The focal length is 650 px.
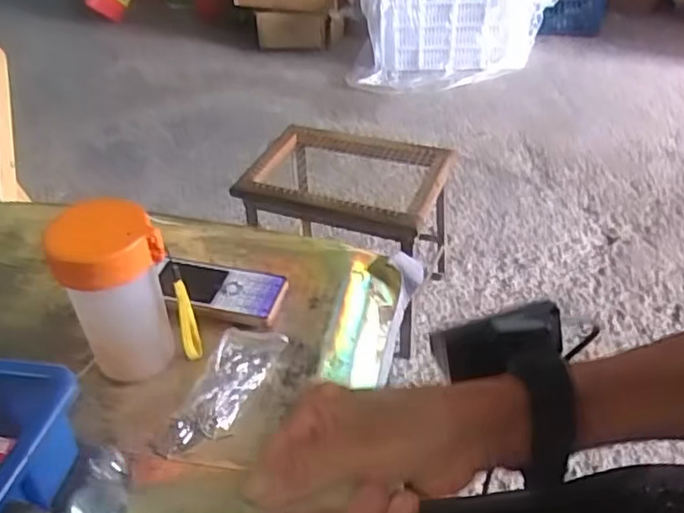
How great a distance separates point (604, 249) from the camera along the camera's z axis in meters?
1.442

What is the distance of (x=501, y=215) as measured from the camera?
5.080 feet

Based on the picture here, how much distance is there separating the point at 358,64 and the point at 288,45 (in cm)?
30.6

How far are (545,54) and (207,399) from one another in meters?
2.103

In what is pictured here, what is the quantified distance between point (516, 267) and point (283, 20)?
142.0 cm

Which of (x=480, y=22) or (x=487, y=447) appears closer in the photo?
(x=487, y=447)

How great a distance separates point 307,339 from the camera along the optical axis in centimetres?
53.5

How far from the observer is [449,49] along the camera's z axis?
85.76 inches

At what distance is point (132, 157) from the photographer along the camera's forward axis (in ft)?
5.980

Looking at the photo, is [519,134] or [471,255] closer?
[471,255]

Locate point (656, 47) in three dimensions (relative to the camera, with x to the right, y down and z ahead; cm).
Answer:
(111.8, -74.2, 232.0)

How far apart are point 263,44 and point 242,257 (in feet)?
6.490

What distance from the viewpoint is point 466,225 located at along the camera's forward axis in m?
1.531

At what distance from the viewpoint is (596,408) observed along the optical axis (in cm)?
31.6

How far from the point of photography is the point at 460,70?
2.183 meters

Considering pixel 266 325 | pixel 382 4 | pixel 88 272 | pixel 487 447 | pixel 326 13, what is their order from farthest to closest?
pixel 326 13
pixel 382 4
pixel 266 325
pixel 88 272
pixel 487 447

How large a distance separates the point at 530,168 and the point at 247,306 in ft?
4.394

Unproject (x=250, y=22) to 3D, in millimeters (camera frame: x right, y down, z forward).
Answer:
(-337, -858, 2393)

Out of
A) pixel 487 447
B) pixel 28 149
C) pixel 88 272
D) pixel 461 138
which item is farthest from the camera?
pixel 461 138

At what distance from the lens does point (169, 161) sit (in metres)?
1.804

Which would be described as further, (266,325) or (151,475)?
(266,325)

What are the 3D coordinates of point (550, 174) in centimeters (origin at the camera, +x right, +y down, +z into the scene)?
(54.1, -21.3, 169.4)

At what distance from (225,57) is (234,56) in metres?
0.040
